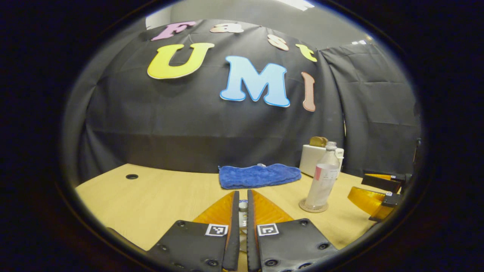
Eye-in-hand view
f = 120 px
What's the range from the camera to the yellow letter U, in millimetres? ~402 mm.
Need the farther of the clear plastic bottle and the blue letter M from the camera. The blue letter M.
